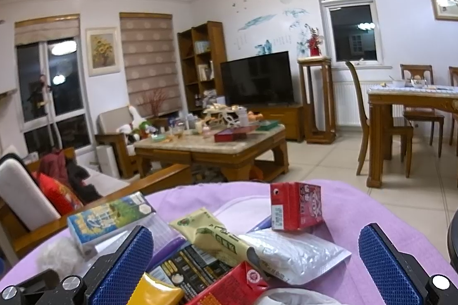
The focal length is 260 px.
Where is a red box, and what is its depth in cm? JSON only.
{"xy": [296, 206], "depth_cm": 24.1}
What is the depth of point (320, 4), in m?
3.126
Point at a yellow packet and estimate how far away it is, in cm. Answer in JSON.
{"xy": [153, 299], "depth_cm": 18.4}
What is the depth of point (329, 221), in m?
0.319
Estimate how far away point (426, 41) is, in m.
2.485
